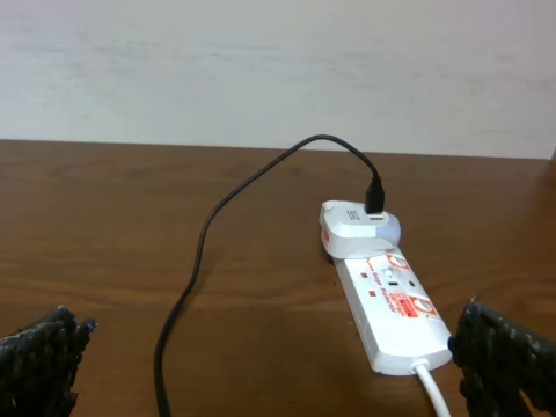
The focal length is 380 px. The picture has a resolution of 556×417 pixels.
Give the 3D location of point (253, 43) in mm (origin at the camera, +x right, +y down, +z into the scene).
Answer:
(-36, -236, 533)

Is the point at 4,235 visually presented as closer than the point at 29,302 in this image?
No

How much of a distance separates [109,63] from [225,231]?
320 millimetres

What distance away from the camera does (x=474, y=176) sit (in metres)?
0.581

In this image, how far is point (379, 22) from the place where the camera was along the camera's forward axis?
0.538 meters

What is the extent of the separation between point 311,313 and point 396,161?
369mm

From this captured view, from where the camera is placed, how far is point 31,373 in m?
0.072

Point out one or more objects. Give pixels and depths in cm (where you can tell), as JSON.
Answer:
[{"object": "cable", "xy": [200, 248]}, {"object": "adapter", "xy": [355, 227], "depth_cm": 34.0}, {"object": "socket strip", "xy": [392, 309], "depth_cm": 29.7}]

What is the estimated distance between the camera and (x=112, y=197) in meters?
0.451

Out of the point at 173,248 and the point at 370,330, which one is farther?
the point at 173,248

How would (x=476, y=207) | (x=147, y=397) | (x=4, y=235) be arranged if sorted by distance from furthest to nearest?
(x=476, y=207) → (x=4, y=235) → (x=147, y=397)

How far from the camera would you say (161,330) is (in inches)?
11.48

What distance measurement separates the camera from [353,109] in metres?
0.599

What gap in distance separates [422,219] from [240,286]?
0.820 ft

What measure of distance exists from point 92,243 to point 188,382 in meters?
0.194

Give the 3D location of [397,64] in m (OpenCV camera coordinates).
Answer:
(0.179, -0.216, 0.570)

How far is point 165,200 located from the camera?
0.455 meters

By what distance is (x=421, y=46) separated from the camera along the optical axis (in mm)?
561
